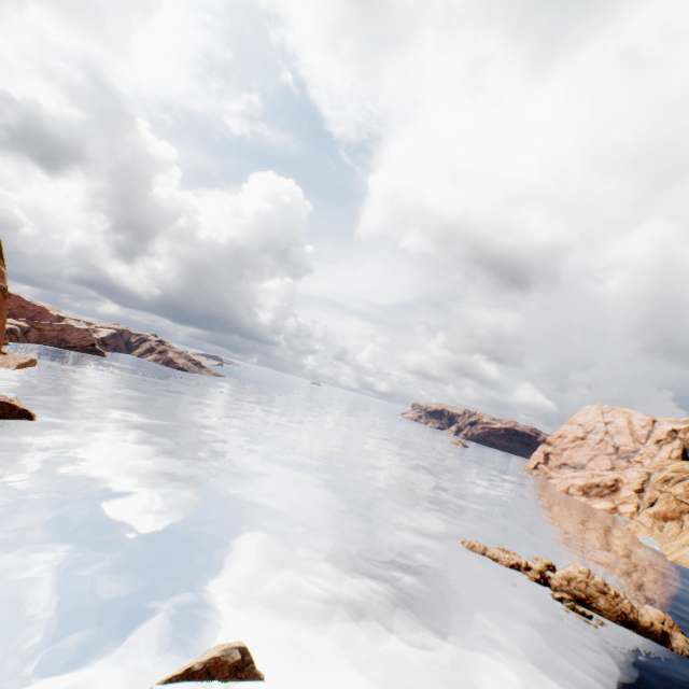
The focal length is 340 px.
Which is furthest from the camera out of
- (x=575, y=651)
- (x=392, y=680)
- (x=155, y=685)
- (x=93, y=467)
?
(x=93, y=467)

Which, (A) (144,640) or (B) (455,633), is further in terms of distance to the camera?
(B) (455,633)

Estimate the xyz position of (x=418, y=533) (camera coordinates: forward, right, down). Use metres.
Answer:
(34.09, 7.30, 18.70)

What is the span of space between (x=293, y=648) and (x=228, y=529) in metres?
11.0

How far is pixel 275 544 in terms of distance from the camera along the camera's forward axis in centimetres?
2475

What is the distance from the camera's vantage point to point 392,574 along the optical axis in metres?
25.0

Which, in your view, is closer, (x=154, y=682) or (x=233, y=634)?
(x=154, y=682)

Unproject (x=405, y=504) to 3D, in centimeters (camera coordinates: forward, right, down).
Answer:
(4222, 745, 1959)

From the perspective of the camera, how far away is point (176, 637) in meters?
14.9

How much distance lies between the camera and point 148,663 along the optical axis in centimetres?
1338

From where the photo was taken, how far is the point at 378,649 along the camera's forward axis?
17.4 m

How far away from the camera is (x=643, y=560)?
4606cm

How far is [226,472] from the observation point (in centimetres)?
3656

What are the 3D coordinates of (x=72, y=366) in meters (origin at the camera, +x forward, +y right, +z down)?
(75.06, -59.23, 4.81)

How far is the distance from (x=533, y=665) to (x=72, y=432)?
142 ft

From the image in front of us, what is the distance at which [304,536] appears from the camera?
2705cm

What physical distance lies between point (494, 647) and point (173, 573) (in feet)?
61.6

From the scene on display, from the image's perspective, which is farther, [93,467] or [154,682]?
[93,467]

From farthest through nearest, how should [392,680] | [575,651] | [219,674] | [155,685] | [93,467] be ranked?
[93,467]
[575,651]
[392,680]
[219,674]
[155,685]

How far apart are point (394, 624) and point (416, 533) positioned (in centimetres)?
1518

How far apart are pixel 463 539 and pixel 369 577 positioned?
1647 centimetres

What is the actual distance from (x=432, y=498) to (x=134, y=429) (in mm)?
40173

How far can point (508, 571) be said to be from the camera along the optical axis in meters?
31.1
